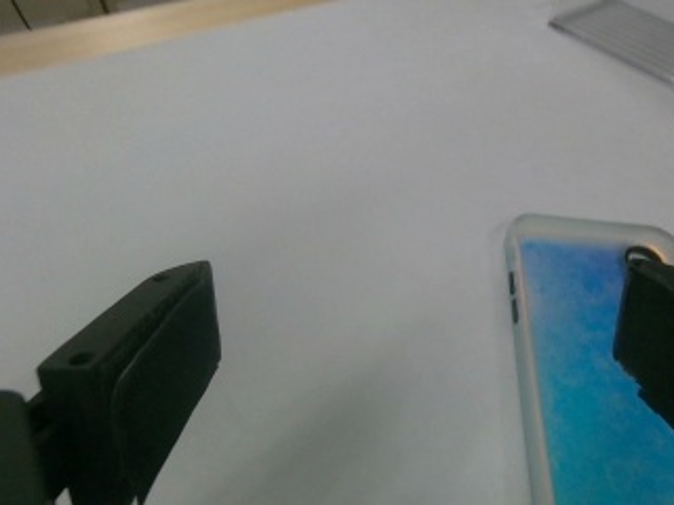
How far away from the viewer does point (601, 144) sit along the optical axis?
24.5cm

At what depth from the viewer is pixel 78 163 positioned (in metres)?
0.225

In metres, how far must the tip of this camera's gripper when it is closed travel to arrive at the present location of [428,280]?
0.076

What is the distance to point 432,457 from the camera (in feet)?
0.467

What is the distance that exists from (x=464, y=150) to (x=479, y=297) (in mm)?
94

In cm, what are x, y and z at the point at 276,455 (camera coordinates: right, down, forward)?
(-1.8, 6.3, 14.3)

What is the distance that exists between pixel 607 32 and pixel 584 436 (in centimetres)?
31.4

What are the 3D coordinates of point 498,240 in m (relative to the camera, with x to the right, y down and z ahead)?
(0.072, -0.005, 0.200)

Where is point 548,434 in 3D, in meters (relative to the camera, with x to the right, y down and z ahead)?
(0.070, 0.060, 0.145)

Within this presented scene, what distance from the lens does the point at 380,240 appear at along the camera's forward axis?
0.199m

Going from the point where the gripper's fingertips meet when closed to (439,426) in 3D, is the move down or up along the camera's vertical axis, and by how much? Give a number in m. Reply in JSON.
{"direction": "down", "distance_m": 0.050}

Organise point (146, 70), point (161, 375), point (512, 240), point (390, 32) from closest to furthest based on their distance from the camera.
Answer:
point (161, 375) < point (512, 240) < point (146, 70) < point (390, 32)

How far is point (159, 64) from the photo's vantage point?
0.280 m

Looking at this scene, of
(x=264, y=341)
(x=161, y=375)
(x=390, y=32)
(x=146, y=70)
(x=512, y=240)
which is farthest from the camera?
(x=390, y=32)

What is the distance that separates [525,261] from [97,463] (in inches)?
6.78

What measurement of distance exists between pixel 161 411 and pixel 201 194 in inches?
6.06

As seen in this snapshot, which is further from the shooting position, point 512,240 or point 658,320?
point 512,240

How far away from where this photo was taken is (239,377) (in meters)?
0.159

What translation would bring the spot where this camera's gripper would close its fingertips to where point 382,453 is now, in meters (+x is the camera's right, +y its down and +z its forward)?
(-0.004, 0.056, 0.031)

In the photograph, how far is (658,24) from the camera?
34.1 cm

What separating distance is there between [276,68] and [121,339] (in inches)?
9.79

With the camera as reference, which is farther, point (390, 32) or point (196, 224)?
point (390, 32)

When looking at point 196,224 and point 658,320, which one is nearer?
point 658,320

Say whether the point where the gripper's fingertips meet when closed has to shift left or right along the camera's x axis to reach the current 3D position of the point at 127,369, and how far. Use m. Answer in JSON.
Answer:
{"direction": "left", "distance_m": 0.047}

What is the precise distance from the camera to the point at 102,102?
25.4cm

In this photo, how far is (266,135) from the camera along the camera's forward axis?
0.242 metres
